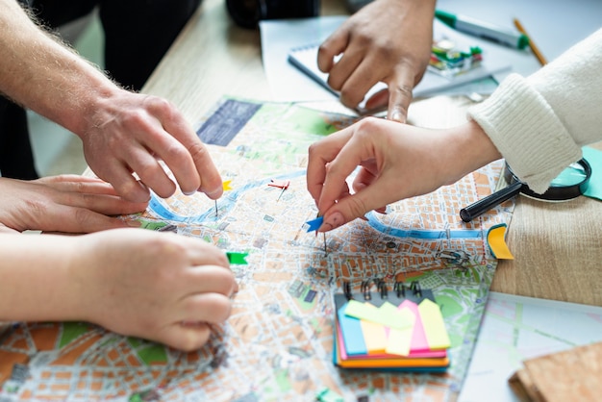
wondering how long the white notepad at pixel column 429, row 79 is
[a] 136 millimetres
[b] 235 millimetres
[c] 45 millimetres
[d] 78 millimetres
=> b
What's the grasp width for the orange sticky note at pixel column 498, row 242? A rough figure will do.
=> 14 millimetres
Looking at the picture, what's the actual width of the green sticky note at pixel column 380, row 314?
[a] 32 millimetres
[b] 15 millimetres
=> b
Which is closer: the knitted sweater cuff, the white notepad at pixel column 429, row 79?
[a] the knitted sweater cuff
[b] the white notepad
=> a
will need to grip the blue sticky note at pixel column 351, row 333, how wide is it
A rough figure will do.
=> 14 millimetres
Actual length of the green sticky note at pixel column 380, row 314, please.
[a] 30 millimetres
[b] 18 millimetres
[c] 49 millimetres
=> c
